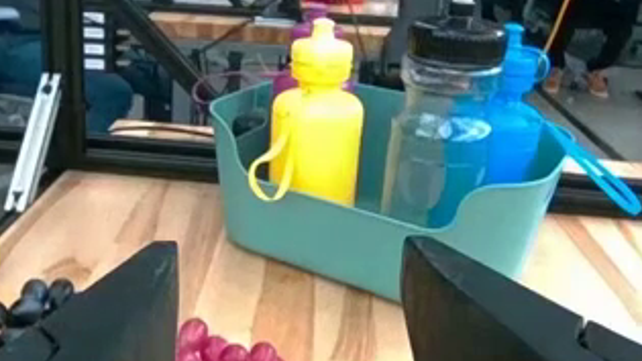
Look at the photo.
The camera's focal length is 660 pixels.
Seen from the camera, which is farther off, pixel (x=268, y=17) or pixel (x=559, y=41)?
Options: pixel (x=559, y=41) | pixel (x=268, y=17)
pixel (x=559, y=41)
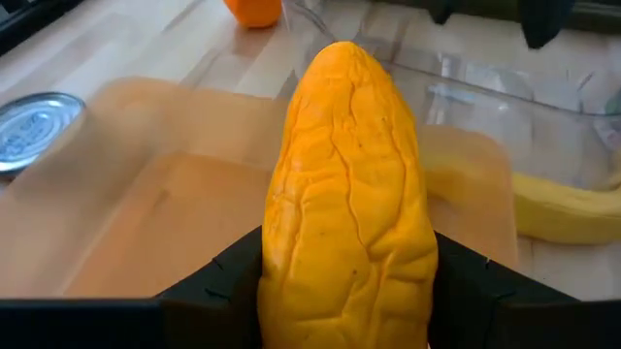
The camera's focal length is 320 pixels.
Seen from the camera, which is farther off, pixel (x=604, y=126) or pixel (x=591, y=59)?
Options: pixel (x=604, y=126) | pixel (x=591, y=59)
pixel (x=591, y=59)
